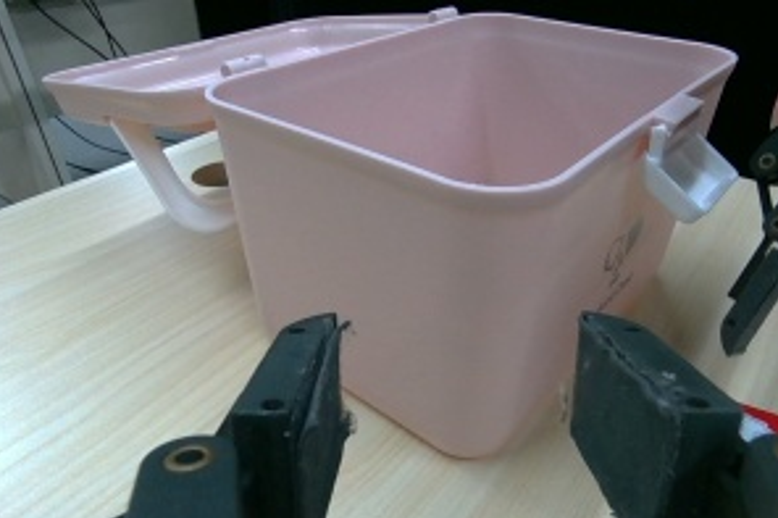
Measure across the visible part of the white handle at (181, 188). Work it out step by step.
Real size ≈ 6.9 cm
Endpoints: (121, 141), (228, 225)
Size in pixels = √((228 - 121)² + (225 - 141)²) = 136 px
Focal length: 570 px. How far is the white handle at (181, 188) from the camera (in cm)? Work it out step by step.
Depth = focal length · real size / size in pixels = 570 · 6.9 / 136 = 28.9 cm
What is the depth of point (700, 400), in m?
0.07
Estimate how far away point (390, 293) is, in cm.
20.7
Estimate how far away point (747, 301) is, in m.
0.20
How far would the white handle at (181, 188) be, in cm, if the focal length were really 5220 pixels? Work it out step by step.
Depth = focal length · real size / size in pixels = 5220 · 6.9 / 136 = 264.8 cm
